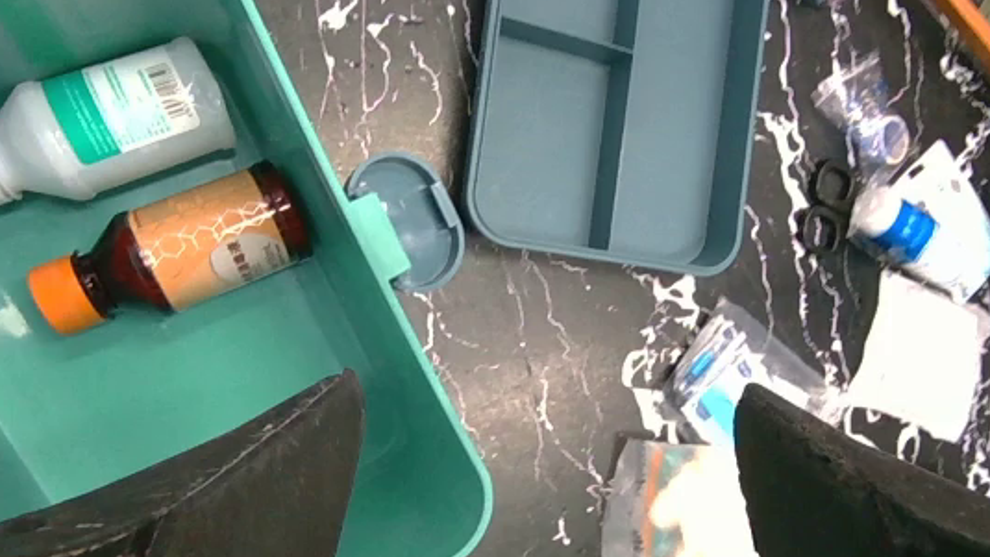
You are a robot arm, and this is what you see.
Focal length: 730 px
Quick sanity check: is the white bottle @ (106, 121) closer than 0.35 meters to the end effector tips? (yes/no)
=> Yes.
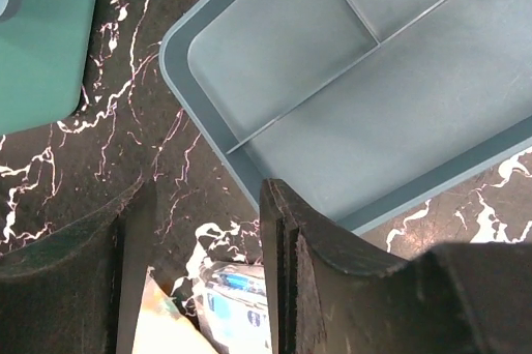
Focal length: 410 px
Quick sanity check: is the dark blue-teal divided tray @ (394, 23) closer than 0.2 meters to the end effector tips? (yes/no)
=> Yes.
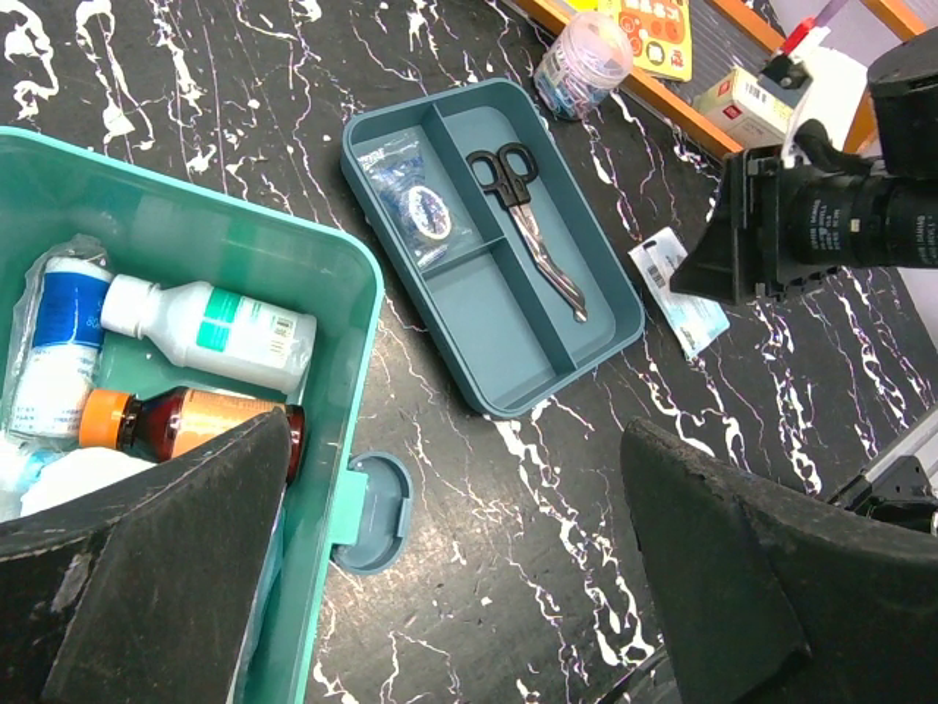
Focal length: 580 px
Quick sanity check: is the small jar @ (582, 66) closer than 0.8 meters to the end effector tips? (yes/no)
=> Yes.
